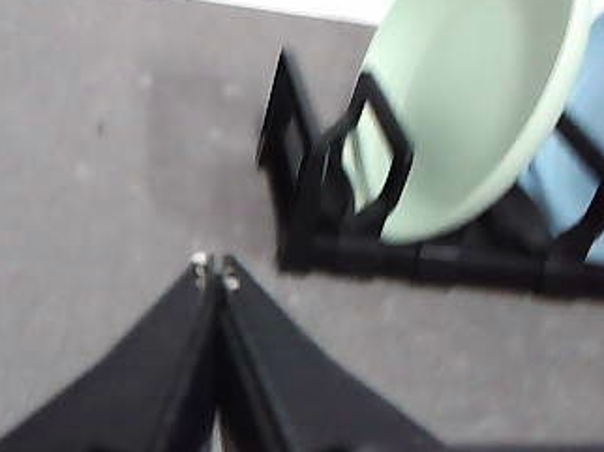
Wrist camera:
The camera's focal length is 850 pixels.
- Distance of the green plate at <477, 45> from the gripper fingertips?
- around 39.5 centimeters
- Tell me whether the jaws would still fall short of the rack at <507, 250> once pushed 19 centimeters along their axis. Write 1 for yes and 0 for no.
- 1
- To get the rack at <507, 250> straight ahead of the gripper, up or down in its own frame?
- down
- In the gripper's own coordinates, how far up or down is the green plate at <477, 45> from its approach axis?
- down: 6.5 centimeters
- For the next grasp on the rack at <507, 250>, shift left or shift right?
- right
